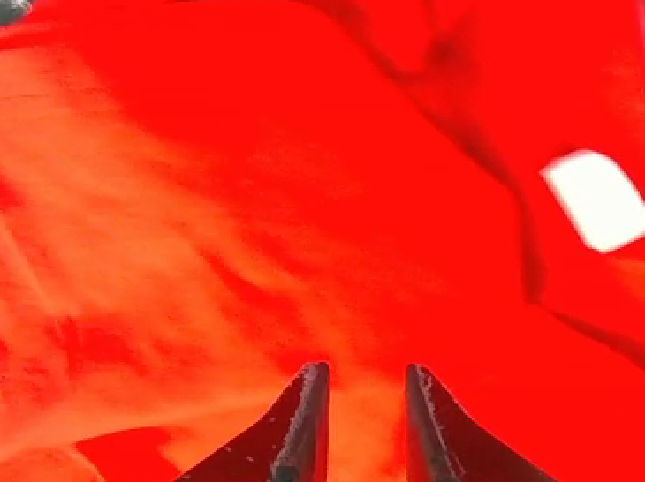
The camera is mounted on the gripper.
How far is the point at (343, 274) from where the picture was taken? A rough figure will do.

around 203mm

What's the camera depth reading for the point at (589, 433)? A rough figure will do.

around 212mm

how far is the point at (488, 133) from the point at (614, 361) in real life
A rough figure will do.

around 82mm

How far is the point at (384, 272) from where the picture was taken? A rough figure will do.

around 201mm

